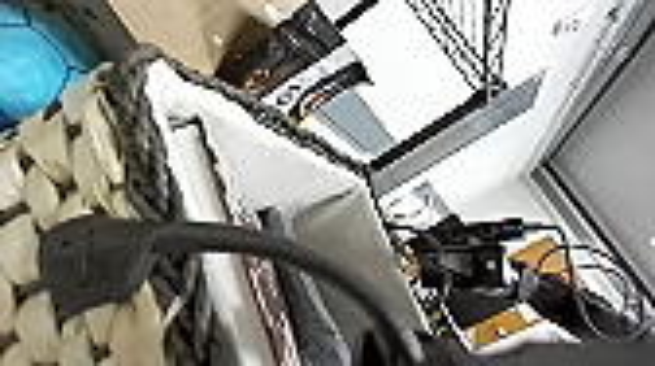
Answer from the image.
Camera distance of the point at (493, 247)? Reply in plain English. The z-distance from the camera to the point at (493, 247) is 420 mm.
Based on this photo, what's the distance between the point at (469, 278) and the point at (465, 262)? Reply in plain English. The vector from the point at (469, 278) to the point at (465, 262) has a length of 19 mm.
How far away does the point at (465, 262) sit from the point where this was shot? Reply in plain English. Seen from the camera, the point at (465, 262) lies at a depth of 424 mm.
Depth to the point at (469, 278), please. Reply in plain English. Measured from the camera, the point at (469, 278) is 423 mm away.
